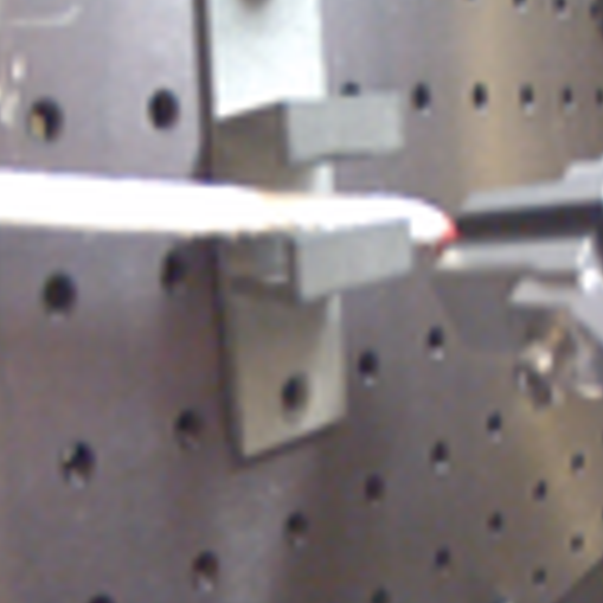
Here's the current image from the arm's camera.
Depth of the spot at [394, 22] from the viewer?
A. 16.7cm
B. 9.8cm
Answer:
A
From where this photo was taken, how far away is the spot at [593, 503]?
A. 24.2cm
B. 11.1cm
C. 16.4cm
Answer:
A
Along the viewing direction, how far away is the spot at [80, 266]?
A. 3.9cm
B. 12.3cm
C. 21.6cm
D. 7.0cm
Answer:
B
